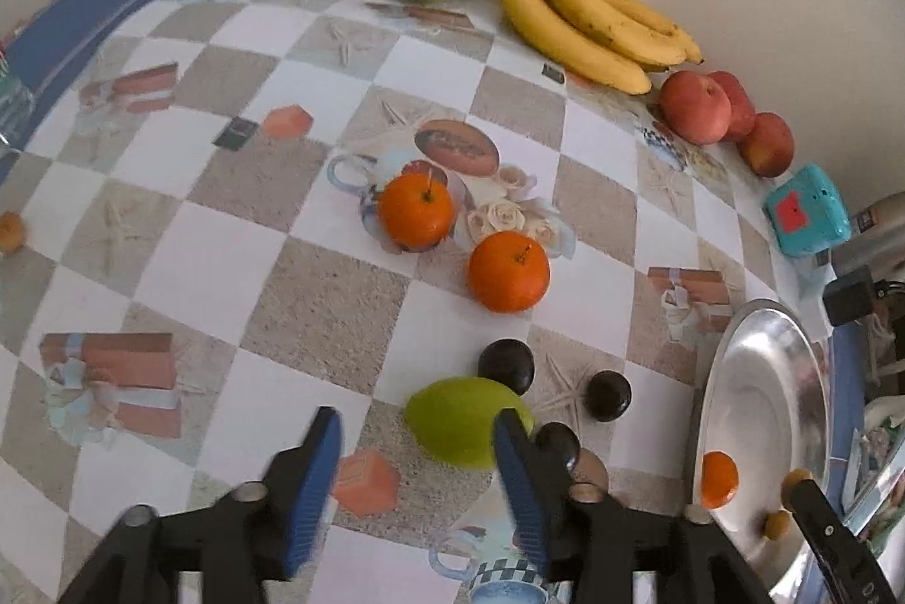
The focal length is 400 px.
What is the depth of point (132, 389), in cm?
15.6
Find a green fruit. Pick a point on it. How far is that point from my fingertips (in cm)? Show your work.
Where the fingertips would meet: pixel (412, 414), depth ~ 13.1 cm
Green fruit: pixel (451, 415), depth ~ 15.8 cm
Ahead = object depth - fingertip depth = 15.8 - 13.1 = 2.7 cm
Right of the fingertips ~ 1.6 cm
Down from the fingertips ~ 0.8 cm
Straight-line distance = sqrt(ahead**2 + right**2 + down**2) = sqrt(2.7**2 + 1.6**2 + 0.8**2) = 3.2 cm
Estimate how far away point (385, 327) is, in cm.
19.0
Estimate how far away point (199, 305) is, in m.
0.17
